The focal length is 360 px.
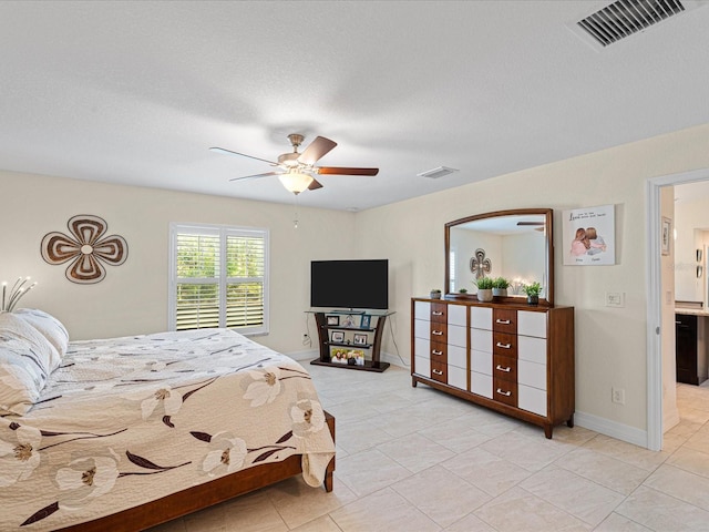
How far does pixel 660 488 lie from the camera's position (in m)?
2.32

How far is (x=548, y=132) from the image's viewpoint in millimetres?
2760

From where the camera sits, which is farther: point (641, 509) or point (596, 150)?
point (596, 150)

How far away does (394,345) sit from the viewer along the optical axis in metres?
5.55

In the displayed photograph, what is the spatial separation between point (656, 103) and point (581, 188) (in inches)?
42.0

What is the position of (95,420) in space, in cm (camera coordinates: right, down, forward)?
(-125, 75, 175)

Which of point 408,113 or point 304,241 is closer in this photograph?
point 408,113

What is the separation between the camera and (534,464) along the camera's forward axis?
2615mm

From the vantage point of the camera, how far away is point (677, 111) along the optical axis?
94.0 inches

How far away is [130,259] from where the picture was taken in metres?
4.41

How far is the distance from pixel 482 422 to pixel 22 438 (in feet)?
10.7

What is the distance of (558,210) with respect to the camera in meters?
3.45

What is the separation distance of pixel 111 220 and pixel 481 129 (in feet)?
13.6

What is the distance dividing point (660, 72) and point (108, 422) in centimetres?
336

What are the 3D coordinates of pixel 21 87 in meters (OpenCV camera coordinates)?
(-1.92, -1.03, 2.09)

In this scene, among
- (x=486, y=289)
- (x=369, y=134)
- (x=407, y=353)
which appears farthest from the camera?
(x=407, y=353)

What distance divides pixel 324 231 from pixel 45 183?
11.5 feet

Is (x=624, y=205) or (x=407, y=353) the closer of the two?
(x=624, y=205)

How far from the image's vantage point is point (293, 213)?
18.5ft

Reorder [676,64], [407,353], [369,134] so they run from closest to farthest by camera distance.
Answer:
1. [676,64]
2. [369,134]
3. [407,353]

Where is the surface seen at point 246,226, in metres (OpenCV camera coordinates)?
(-1.56, -0.57, 5.24)

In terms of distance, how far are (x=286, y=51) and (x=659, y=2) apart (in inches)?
62.8

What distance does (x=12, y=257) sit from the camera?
3.76 metres
